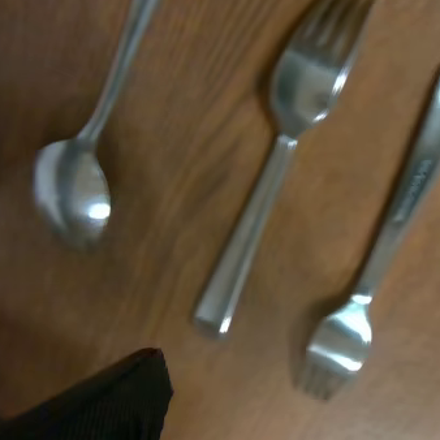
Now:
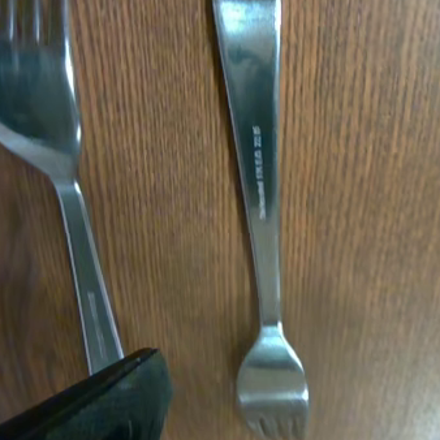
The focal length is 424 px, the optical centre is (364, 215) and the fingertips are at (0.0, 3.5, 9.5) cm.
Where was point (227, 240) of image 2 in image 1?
[360, 225]
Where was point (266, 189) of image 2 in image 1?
[412, 202]
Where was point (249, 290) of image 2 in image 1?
[356, 267]
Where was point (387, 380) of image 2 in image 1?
[412, 385]
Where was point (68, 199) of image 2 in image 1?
[282, 147]
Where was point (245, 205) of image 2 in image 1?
[390, 206]
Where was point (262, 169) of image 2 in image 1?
[417, 188]
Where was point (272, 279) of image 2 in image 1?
[379, 266]
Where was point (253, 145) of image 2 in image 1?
[418, 170]
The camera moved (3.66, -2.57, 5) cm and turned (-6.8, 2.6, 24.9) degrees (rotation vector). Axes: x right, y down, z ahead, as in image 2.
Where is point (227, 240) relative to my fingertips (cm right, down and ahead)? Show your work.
In image 1: (360, 225)
Lens distortion: small
Without the rotation = (360, 225) rotated by (6.8, -2.6, -24.9) degrees = (335, 181)
Disparity in x = 335 - 227 = 108 px
Pixels from centre = 335 - 364 = -29 px
Depth = (focal length × move right - pixels from centre × move ahead) / disparity = (424 × 3.66 - (-29) × 5) / 108 = (1551.84 - (-145)) / 108 = 1696.84 / 108 = 15.7 cm
Right of the camera = (x - centre x) × depth / focal length = (227 - 364) × 15.7 / 424 = -5.1 cm
Down from the camera = (y - centre y) × depth / focal length = (240 - 215) × 15.7 / 424 = 0.9 cm
From the fingertips = (right, down, depth) - fingertips = (-5.1, 0.9, 15.7) - (0.0, 3.5, 9.5) = (-5.1, -2.6, 6.2) cm
Between the fingers? no
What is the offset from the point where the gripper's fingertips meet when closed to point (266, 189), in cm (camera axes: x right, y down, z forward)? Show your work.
In image 1: (412, 202)
Lens distortion: small
Without the rotation = (412, 202) rotated by (6.8, -2.6, -24.9) degrees = (373, 138)
Disparity in x = 373 - 266 = 107 px
Pixels from centre = 373 - 364 = 9 px
Depth = (focal length × move right - pixels from centre × move ahead) / disparity = (424 × 3.66 - 9 × 5) / 107 = (1551.84 - 45) / 107 = 1506.84 / 107 = 14.1 cm
Right of the camera = (x - centre x) × depth / focal length = (266 - 364) × 14.1 / 424 = -3.3 cm
Down from the camera = (y - centre y) × depth / focal length = (189 - 215) × 14.1 / 424 = -0.9 cm
From the fingertips = (right, down, depth) - fingertips = (-3.3, -0.9, 14.1) - (0.0, 3.5, 9.5) = (-3.3, -4.4, 4.6) cm
Between the fingers? no
